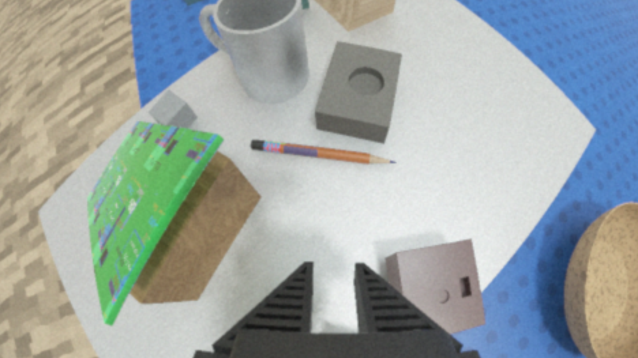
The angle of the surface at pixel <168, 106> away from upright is 90 degrees.
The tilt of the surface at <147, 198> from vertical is 53 degrees.
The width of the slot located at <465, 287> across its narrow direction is 0.8 centimeters.
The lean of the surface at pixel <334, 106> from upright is 89 degrees.
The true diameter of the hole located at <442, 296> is 0.9 centimeters.
